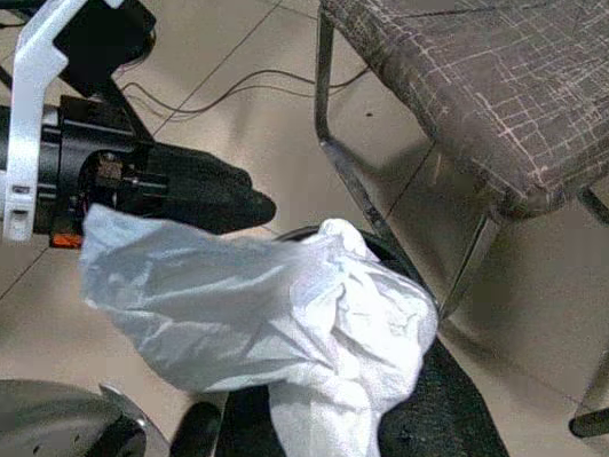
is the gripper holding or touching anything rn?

Can't say for sure, the black fingers are right by the crumpled white material but I don't see a clear grip on it.

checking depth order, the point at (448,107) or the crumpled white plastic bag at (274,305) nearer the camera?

the crumpled white plastic bag at (274,305)

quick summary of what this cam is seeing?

Looking down at a tiled floor with a black robot hand on the left, crumpled white material over something black in the middle, and a brown patterned chair at the upper right.

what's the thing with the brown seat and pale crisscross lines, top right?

a chair with metal legs

